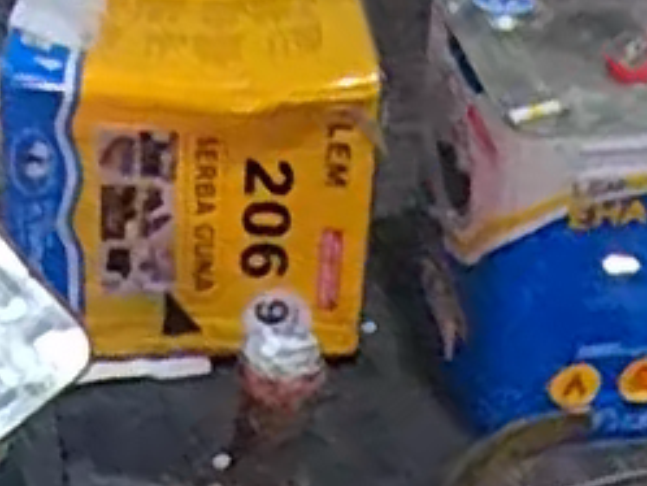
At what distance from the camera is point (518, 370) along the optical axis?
976mm

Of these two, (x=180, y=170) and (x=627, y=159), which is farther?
(x=180, y=170)

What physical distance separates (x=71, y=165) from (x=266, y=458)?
241mm

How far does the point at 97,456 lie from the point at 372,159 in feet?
0.888

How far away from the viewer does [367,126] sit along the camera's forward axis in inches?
38.21

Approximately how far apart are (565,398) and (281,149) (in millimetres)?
255

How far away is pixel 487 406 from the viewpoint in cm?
98.4

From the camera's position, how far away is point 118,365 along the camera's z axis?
39.60 inches

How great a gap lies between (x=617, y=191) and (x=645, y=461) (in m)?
0.203

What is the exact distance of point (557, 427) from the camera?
995 mm

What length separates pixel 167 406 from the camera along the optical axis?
934 mm

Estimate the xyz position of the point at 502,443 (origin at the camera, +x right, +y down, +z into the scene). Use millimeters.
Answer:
(120, 134, 981)

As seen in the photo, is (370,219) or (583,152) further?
(370,219)

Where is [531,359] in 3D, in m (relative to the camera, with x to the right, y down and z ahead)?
(0.138, 0.078, 0.972)

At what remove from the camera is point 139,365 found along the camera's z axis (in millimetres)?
1008

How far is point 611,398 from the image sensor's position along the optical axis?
998 mm

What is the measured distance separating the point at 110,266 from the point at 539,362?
30.1cm

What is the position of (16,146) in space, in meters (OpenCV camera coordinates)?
(-0.205, -0.064, 0.957)

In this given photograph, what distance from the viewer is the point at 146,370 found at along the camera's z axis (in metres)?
1.008

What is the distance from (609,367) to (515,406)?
0.068 metres

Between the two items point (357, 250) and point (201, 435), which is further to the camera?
point (357, 250)
